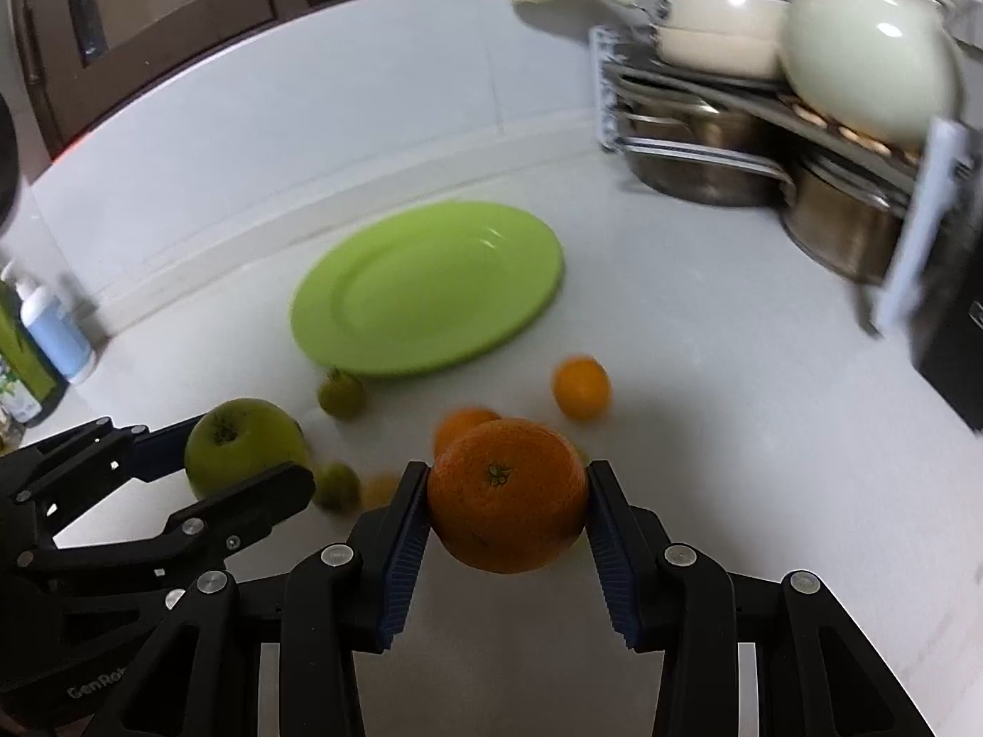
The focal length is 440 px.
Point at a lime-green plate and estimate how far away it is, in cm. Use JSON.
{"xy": [440, 284], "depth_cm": 34.6}
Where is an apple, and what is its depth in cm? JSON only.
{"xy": [243, 437], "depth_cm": 12.8}
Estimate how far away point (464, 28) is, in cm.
38.0
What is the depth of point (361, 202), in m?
0.463
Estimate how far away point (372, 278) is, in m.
0.366
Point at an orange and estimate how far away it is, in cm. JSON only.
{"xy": [507, 488], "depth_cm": 9.6}
